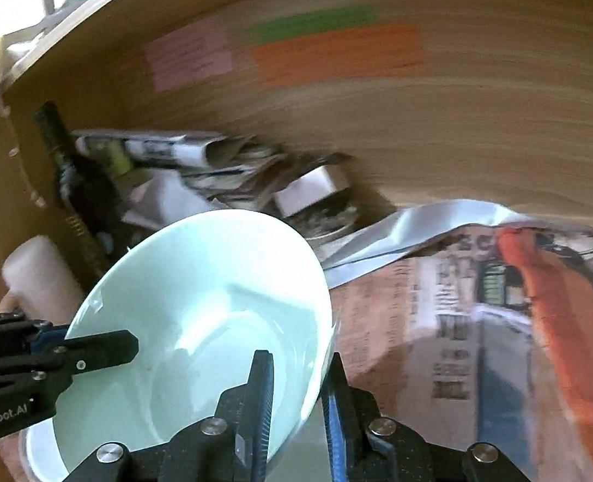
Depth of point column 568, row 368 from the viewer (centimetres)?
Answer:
21 centimetres
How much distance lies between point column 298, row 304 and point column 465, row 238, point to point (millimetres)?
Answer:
328 millimetres
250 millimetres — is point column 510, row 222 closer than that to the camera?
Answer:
no
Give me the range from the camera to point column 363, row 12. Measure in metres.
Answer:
0.31 metres
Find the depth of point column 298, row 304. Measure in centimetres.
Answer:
14 centimetres
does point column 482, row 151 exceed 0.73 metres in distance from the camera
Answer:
no
